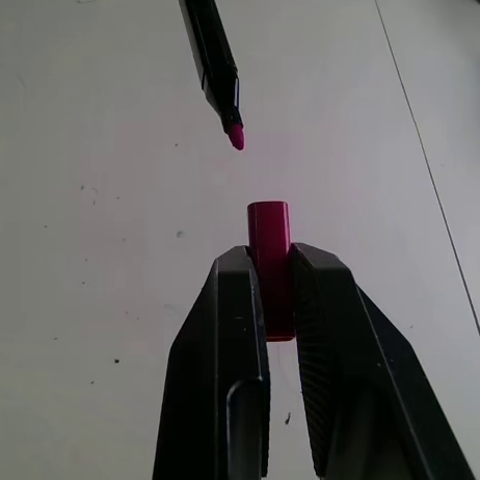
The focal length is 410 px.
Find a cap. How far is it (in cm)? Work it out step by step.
Pixel: (269, 261)
Edges: (267, 202), (276, 341)
Apparent size = sqrt((276 - 267)^2 + (341 - 202)^2) = 139 px
Physical size ≈ 3.3 cm
Distance from the camera = focal length * physical size / apparent size = 410 * 3.3 / 139 = 9.7 cm
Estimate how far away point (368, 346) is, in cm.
6.4
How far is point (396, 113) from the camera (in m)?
0.32
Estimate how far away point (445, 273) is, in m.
0.27
